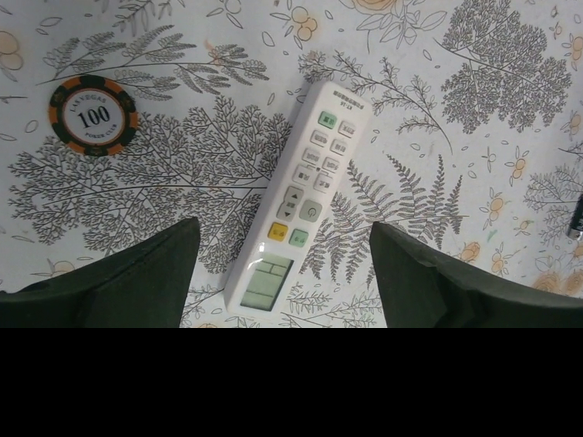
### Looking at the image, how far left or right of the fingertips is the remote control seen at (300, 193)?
Right: 0.9 cm.

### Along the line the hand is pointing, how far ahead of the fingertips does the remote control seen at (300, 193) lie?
4.0 cm.

